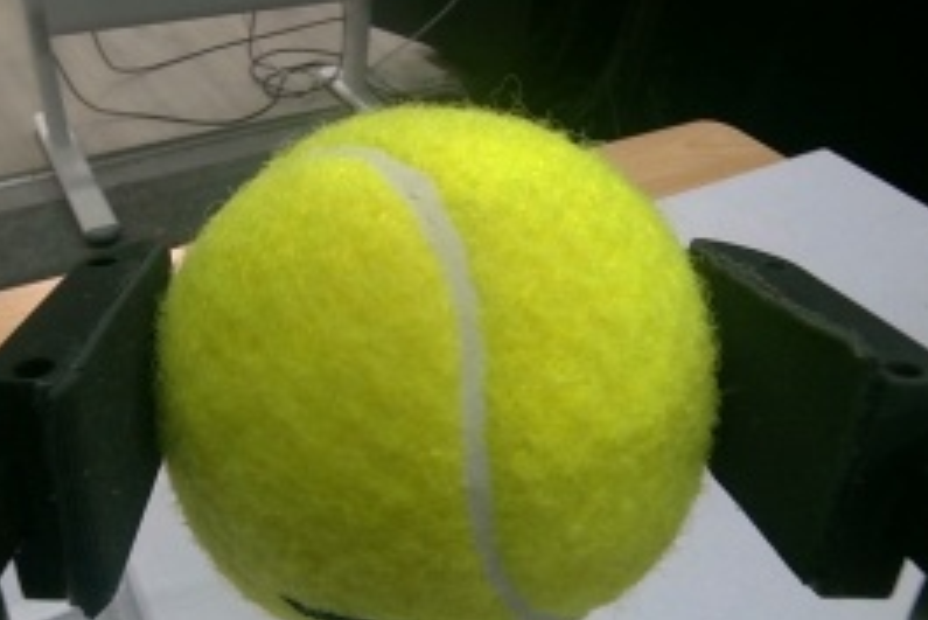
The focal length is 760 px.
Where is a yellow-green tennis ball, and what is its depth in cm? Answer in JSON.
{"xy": [435, 334], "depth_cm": 7.5}
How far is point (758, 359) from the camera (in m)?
0.09
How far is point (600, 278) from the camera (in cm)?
8.0
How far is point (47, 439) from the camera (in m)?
0.07
